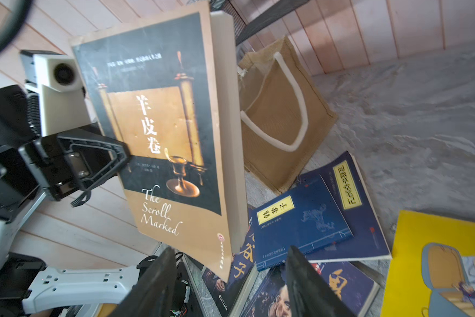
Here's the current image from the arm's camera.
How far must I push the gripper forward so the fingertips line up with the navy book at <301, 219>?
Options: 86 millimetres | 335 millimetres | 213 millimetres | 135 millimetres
213 millimetres

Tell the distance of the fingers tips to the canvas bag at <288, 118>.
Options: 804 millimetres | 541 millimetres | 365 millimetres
365 millimetres

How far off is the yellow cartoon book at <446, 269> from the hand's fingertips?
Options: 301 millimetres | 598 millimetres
301 millimetres

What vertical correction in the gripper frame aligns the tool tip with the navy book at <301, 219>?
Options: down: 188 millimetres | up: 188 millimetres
down: 188 millimetres

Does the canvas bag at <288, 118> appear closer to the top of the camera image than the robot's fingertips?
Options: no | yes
yes

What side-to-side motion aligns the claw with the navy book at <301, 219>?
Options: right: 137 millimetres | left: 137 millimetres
right: 137 millimetres

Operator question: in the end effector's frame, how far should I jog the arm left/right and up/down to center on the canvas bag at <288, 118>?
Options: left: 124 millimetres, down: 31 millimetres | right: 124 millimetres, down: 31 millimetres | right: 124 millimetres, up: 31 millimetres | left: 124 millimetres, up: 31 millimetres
right: 124 millimetres, down: 31 millimetres

